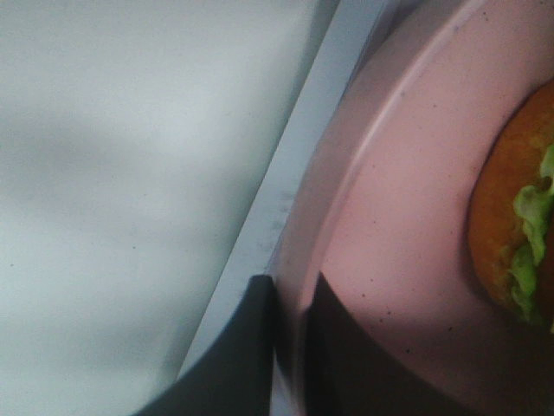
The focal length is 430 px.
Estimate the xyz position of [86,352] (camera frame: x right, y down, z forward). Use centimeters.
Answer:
(-8.4, 7.1, 19.4)

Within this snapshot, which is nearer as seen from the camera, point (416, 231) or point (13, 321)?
point (416, 231)

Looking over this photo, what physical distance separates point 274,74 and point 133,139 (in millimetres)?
69

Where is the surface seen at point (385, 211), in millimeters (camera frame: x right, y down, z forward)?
(34, 6, 135)

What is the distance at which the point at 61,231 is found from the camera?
17.3cm

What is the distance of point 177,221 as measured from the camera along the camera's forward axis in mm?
196

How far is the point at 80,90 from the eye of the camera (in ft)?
0.529

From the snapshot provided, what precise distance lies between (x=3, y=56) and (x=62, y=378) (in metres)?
0.135

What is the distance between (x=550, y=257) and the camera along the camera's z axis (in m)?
0.141

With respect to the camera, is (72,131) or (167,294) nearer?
(72,131)

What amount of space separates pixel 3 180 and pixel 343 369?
14.3cm

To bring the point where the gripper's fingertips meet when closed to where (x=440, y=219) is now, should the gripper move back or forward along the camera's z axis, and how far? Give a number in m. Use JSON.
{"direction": "forward", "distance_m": 0.030}

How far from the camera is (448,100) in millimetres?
131

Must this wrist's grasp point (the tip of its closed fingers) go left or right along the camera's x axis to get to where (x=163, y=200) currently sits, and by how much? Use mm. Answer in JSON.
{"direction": "left", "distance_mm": 50}

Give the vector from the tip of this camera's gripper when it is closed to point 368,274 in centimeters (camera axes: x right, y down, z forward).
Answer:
(2.9, -0.5, 1.7)

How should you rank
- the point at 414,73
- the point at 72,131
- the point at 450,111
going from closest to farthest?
the point at 414,73 < the point at 450,111 < the point at 72,131

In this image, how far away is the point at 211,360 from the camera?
77 millimetres

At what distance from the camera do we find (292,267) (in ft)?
0.332

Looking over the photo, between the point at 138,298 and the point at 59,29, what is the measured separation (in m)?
0.115

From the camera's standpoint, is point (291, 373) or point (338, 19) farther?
point (338, 19)

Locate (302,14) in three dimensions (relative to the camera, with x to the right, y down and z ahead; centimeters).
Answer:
(1.1, -8.0, 19.5)

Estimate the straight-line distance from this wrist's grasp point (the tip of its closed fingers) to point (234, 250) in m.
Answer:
0.066

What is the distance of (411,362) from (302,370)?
0.073 m

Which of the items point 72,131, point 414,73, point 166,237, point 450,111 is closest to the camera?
point 414,73

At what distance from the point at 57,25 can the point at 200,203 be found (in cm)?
8.9

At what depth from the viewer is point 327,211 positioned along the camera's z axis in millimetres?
90

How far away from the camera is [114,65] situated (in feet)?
0.538
